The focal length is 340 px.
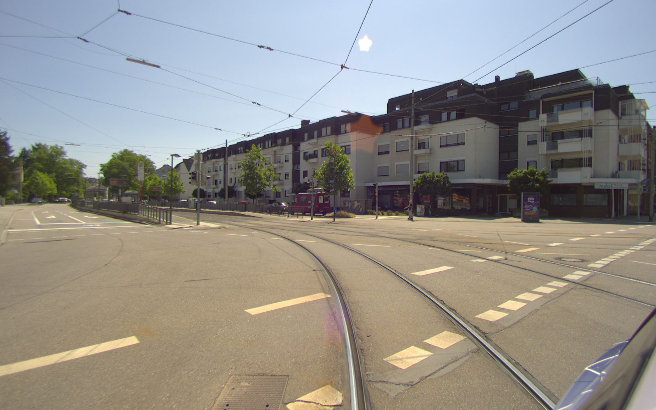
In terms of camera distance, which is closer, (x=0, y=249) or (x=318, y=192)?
(x=0, y=249)

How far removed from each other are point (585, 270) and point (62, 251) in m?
14.1

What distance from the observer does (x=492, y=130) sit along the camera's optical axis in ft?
124

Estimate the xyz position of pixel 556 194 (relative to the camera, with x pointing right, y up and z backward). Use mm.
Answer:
(24216, 608, -35353)

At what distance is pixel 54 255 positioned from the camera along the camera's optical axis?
32.4ft

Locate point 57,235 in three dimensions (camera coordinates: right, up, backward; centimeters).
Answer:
(-1191, -148, -1521)

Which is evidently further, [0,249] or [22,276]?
[0,249]

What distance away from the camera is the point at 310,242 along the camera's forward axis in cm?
1221

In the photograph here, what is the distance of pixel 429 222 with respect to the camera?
80.3ft

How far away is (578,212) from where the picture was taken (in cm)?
3390

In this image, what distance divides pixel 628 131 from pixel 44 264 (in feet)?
169

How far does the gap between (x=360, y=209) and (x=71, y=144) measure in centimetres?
3789

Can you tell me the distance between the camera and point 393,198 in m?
42.9

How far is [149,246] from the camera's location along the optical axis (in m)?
11.2

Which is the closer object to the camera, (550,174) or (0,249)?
(0,249)

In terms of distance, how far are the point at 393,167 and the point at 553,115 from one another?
1718 cm

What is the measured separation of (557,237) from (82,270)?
16.7 metres

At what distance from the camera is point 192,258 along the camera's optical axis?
897cm

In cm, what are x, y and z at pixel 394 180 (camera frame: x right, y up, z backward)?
(842, 233, -4053)

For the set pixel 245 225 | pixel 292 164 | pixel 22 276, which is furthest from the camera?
pixel 292 164

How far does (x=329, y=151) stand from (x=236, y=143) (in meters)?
37.6

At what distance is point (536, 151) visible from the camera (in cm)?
3665

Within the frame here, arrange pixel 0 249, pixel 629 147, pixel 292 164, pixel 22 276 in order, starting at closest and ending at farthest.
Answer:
1. pixel 22 276
2. pixel 0 249
3. pixel 629 147
4. pixel 292 164
